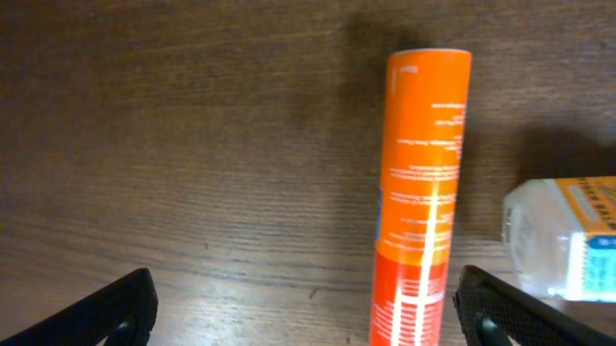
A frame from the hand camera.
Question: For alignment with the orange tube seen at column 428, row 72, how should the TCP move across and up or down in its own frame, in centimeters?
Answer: 4.0 centimeters to the right, 5.7 centimeters up

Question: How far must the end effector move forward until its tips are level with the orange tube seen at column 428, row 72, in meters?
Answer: 0.037 meters

